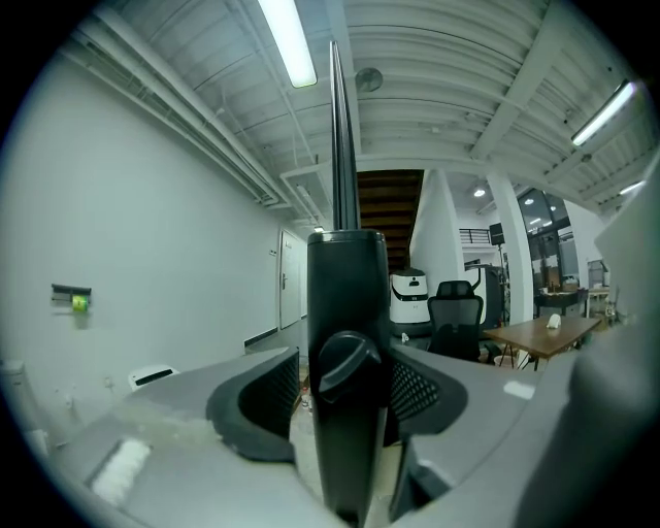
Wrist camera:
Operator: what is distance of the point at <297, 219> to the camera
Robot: Around 138.1in.
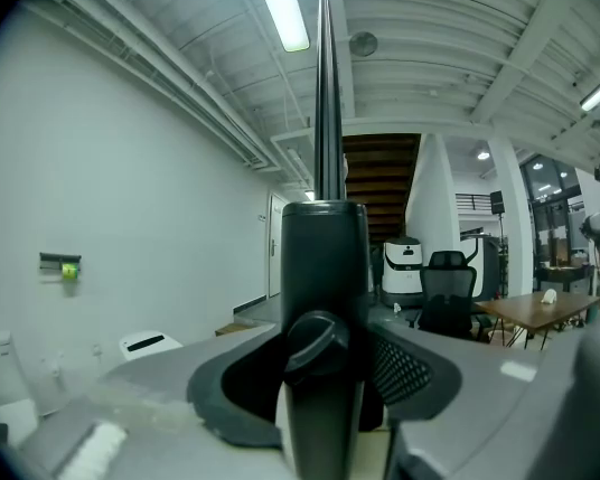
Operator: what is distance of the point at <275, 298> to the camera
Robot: Around 122.9in.
